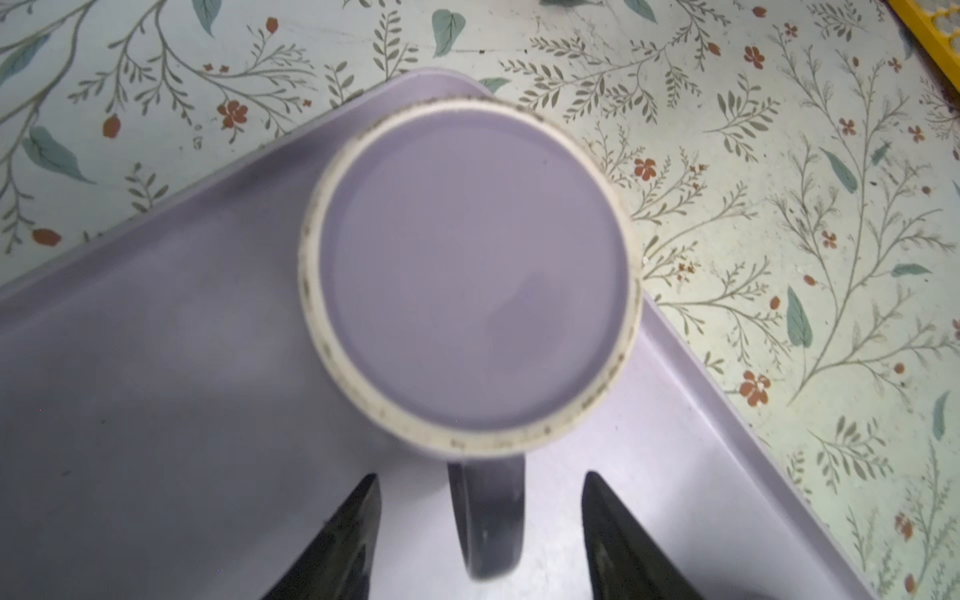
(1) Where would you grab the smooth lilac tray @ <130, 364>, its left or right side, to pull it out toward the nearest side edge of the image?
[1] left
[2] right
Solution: [1]
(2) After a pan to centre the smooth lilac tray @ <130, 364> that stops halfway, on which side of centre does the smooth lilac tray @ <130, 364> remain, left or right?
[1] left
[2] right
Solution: [1]
